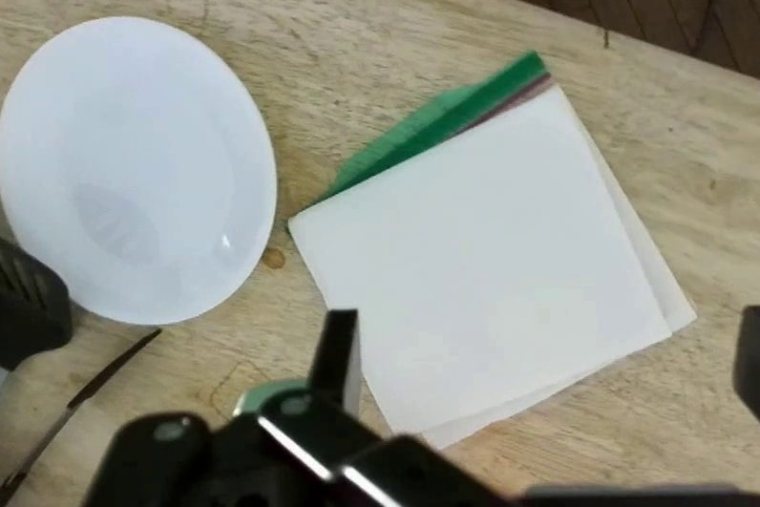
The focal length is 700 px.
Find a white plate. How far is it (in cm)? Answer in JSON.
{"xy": [137, 172], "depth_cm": 40.1}
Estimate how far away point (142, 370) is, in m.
0.434
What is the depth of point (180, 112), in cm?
38.8
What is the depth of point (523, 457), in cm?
39.8
